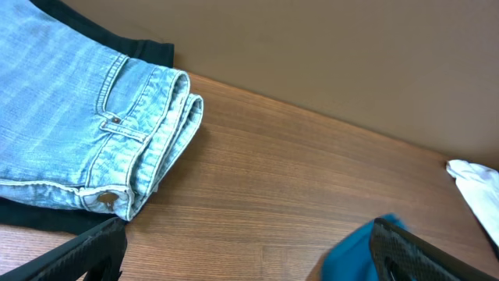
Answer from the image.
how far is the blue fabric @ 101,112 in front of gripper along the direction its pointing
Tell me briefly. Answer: To be level with the blue fabric @ 101,112, the gripper must still advance 8.1 inches.
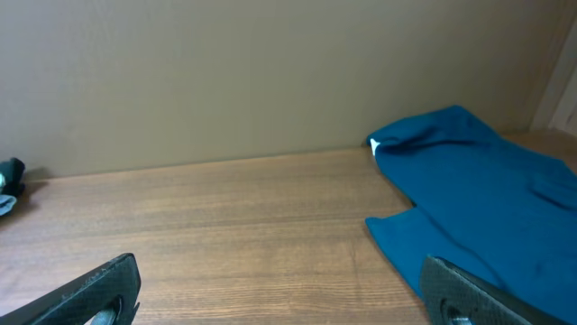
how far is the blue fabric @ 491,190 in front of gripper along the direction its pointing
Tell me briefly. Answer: To be level with the blue fabric @ 491,190, the gripper must still advance 11.0 inches.
